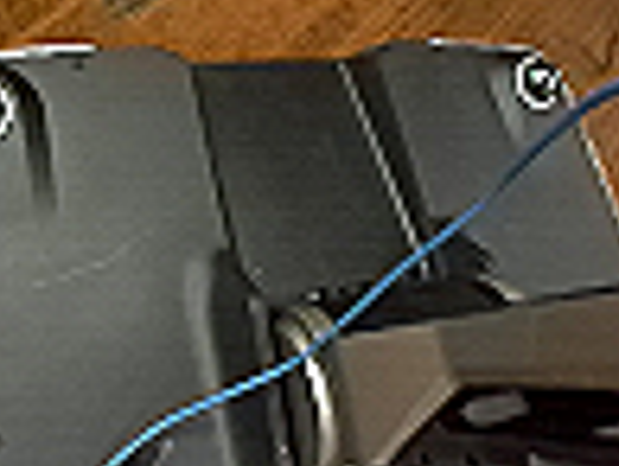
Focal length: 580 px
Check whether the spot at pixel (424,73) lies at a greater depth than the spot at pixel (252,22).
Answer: nope
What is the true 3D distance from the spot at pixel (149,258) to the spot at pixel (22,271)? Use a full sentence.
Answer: Going straight from the spot at pixel (149,258) to the spot at pixel (22,271) covers 8.7 cm.
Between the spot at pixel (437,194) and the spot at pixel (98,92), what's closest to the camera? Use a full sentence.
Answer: Comparing how far the spot at pixel (437,194) and the spot at pixel (98,92) are from the camera, the nearer is the spot at pixel (98,92).
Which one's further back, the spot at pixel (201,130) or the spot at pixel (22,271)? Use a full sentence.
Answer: In terms of distance to the camera, between the spot at pixel (201,130) and the spot at pixel (22,271) the larger belongs to the spot at pixel (201,130).
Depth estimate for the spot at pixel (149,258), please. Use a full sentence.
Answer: The spot at pixel (149,258) sits 41.4 cm from the camera.
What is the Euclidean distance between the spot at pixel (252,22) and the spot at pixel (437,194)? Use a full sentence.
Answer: The real-world distance between the spot at pixel (252,22) and the spot at pixel (437,194) is approximately 44.0 cm.
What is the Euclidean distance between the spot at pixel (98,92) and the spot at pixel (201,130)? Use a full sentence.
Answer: The distance of the spot at pixel (98,92) from the spot at pixel (201,130) is about 8.4 cm.
